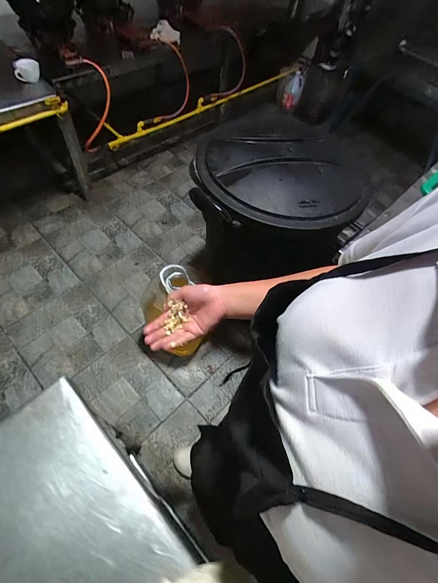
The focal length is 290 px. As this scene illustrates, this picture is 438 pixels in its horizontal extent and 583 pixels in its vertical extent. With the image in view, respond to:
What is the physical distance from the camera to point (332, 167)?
0.94m

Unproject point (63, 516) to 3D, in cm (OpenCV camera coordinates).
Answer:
(-18.7, 27.2, 35.5)

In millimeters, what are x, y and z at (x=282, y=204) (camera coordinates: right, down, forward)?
(177, -241, 815)

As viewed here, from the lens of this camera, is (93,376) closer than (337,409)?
No

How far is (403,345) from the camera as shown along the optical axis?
0.607ft

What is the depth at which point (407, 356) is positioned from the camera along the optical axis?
178 millimetres

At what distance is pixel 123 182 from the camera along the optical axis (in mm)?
2070

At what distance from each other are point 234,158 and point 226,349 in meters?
0.89

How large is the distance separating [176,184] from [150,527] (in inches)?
82.35

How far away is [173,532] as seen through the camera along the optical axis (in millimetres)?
361

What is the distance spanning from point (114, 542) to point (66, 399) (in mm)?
189

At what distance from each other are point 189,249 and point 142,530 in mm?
1560

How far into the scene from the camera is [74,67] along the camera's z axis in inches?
58.03

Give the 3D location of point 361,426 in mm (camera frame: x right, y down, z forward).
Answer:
(90, 86, 186)

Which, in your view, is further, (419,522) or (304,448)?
(304,448)

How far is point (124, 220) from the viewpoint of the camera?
1902 millimetres

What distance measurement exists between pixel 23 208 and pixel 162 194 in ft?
2.81

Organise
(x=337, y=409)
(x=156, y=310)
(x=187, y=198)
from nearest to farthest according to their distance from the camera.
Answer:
(x=337, y=409) < (x=156, y=310) < (x=187, y=198)

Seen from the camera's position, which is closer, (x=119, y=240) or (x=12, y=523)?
(x=12, y=523)

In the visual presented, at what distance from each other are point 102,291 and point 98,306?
0.308 ft

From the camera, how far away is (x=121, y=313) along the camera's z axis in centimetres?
152.0

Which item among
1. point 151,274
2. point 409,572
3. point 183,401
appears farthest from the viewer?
point 151,274

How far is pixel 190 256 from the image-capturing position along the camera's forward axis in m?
1.80
